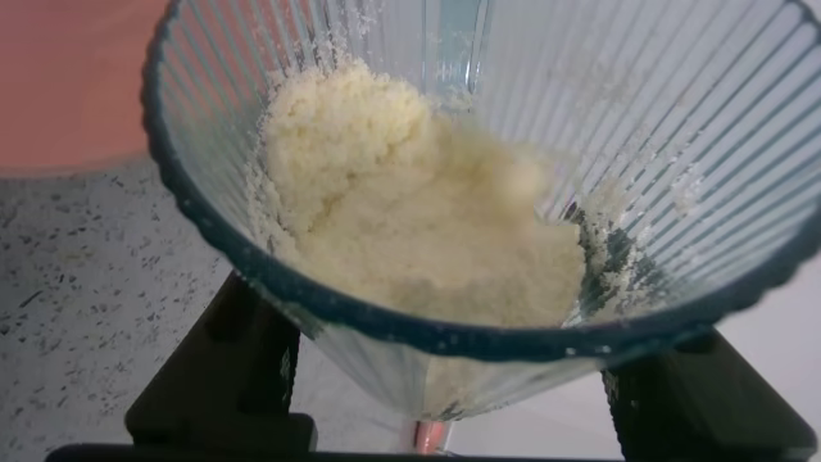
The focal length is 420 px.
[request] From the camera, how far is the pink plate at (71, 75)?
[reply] about 109 millimetres
